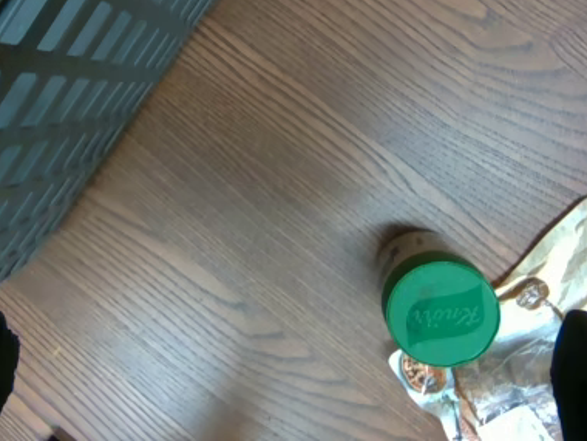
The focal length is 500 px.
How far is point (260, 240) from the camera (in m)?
0.398
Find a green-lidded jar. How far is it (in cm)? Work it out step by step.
Location: (437, 294)
Edges: (394, 340), (469, 264)
Size in the image = √((469 − 394)² + (340 − 264)²) = 107 px
Real size ≈ 6.4 cm
Distance = focal length × real size ÷ size in the image = 500 × 6.4 ÷ 107 = 29.9 cm
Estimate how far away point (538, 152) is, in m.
0.363
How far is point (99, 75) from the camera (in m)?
0.248
